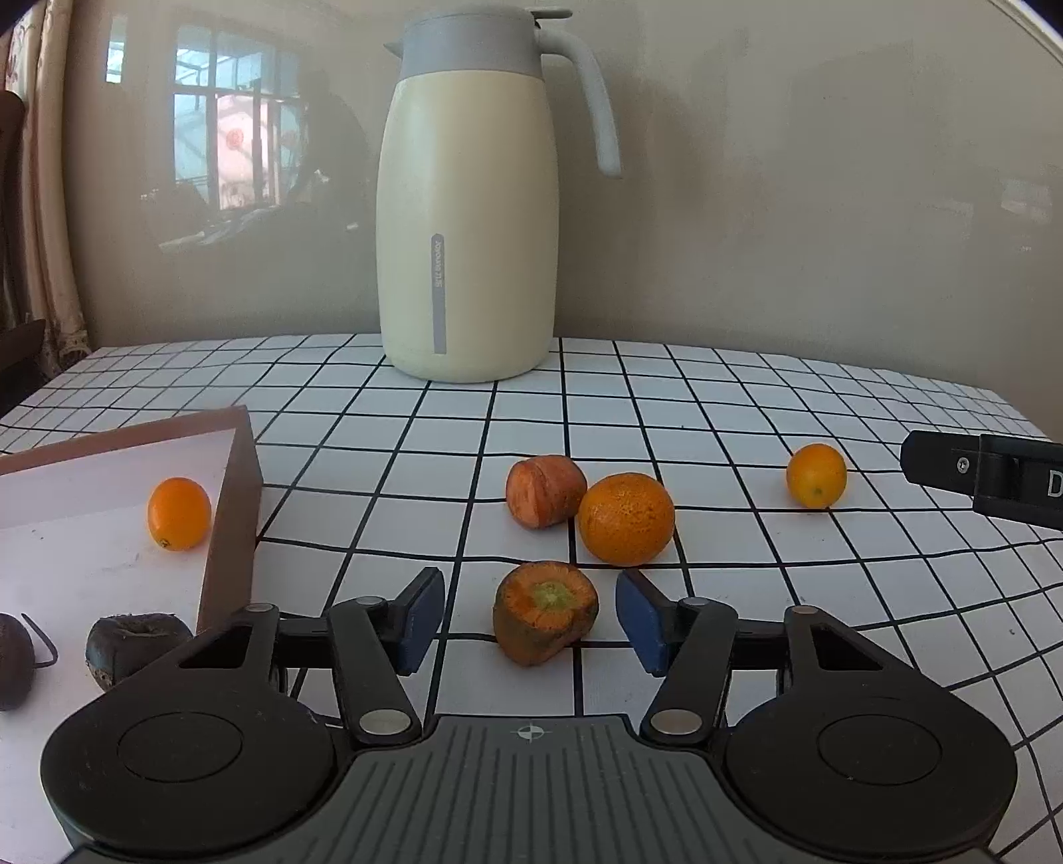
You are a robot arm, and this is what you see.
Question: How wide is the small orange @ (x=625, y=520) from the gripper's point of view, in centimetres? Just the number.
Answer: 3.8

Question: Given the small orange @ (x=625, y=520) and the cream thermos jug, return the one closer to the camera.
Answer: small orange

